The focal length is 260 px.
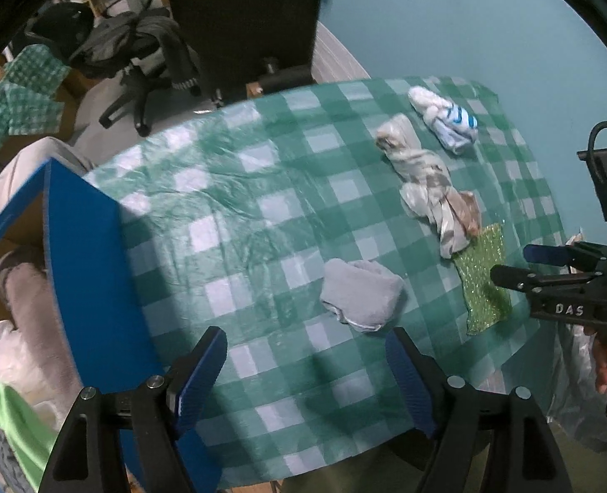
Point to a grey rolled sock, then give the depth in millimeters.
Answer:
(363, 300), 176 millimeters

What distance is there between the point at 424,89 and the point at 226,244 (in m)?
0.28

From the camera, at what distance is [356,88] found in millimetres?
269

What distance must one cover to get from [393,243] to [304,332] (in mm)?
115

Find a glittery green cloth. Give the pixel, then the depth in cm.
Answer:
[484,281], 22.1 cm

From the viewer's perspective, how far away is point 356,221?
233mm

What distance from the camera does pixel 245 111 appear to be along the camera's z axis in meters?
0.25

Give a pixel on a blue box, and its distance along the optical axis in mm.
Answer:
(94, 281), 145 mm

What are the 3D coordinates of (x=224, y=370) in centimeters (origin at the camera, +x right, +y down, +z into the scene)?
(-6.9, 10.7, 19.7)

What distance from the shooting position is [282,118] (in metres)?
0.25

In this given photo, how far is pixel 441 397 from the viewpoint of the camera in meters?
0.06

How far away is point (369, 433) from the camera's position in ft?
0.62

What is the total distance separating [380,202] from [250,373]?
19.8 cm

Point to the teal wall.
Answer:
(494, 31)

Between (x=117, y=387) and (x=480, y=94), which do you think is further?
(x=480, y=94)

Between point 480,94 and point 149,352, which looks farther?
point 480,94

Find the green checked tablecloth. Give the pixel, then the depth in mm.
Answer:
(244, 214), 227 mm

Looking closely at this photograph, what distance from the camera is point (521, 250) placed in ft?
0.79

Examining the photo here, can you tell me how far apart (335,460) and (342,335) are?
0.430 ft

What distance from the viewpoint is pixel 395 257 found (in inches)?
8.97

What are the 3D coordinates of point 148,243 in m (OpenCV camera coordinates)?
(-0.150, -0.004, 0.216)

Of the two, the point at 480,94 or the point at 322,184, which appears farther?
the point at 480,94
